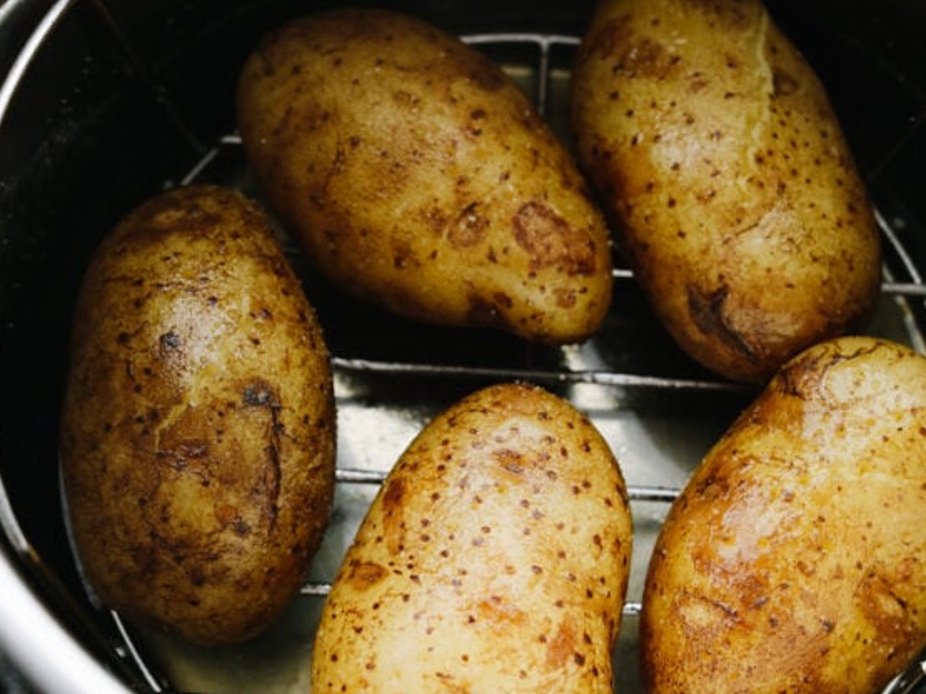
Question: Next: overall length of the russet potato at pixel (196, 419). Answer in a sentence.
Answer: The longest side of the russet potato at pixel (196, 419) is approximately 0.10 m.

Question: The russet potato at pixel (196, 419) width? Tell me briefly.
Answer: The russet potato at pixel (196, 419) is roughly 0.06 m across.

Question: Say the depth of the russet potato at pixel (196, 419). Answer in a sentence.
Answer: From the look of it, the russet potato at pixel (196, 419) is 0.47 m from the camera.

